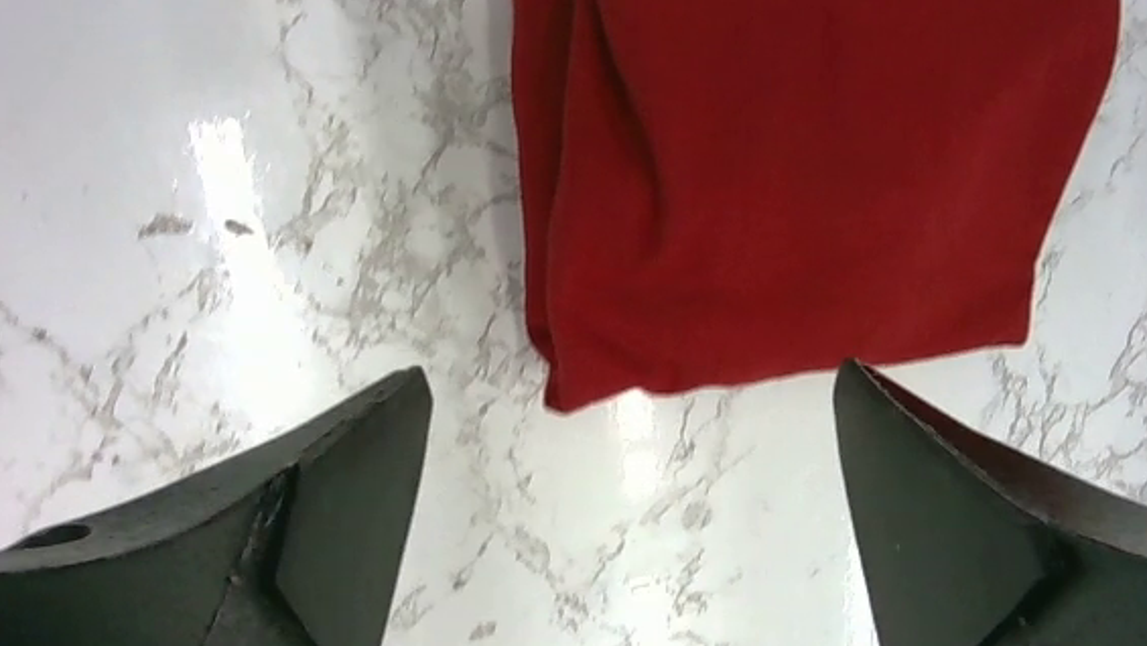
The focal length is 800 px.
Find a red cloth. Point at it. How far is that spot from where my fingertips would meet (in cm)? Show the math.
Where the fingertips would meet: pixel (627, 387), depth ≈ 14.9 cm
Red cloth: pixel (817, 39), depth ≈ 23.5 cm
Ahead = object depth − fingertip depth = 23.5 − 14.9 = 8.6 cm
Right of the fingertips ≈ 5.5 cm
Down from the fingertips ≈ -9.2 cm
Total distance = √(ahead² + right² + down²) = √(8.6² + 5.5² + (-9.2)²) = 13.7 cm
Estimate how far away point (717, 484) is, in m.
0.315
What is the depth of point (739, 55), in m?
0.227
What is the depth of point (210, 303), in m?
0.242
